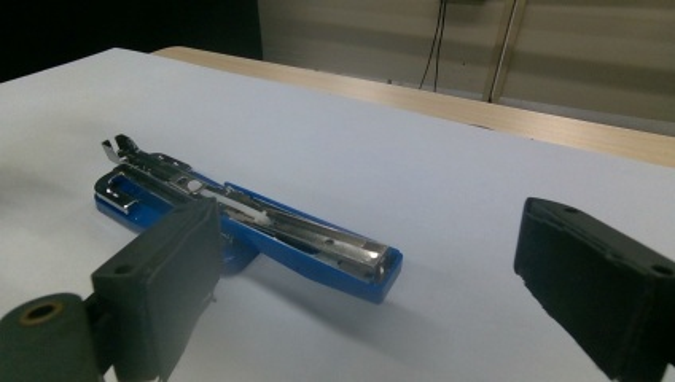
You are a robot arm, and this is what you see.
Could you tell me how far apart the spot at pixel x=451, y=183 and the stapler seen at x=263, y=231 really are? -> 5.6 in.
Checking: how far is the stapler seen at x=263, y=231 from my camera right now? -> 6.8 in.
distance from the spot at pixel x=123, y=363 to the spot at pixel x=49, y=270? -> 7.3 in.
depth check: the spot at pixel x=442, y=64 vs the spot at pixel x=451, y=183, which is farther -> The spot at pixel x=442, y=64.
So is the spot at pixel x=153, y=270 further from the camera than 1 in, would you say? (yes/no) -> Yes.
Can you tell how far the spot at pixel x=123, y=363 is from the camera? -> 2.4 in.
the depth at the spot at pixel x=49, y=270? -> 7.8 in.
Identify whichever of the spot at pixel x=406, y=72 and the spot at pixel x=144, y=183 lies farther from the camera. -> The spot at pixel x=406, y=72.
